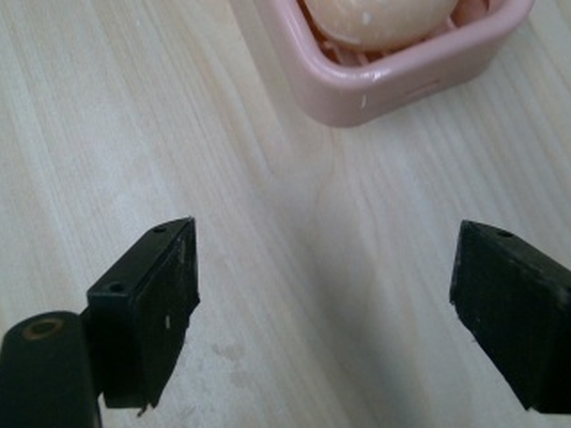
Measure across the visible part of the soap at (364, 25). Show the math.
Actual size: about 3.9 cm
Edge pixels: (316, 25), (439, 25)
Apparent size = 439 - 316 = 123 px
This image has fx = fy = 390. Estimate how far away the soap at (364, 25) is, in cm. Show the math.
Distance = focal length * actual size / apparent size = 390 * 3.9 / 123 = 12.4 cm
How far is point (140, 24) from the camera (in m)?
0.165
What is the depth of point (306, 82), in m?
0.135
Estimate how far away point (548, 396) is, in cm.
6.8
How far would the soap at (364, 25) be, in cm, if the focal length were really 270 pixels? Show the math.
Distance = focal length * actual size / apparent size = 270 * 3.9 / 123 = 8.6 cm
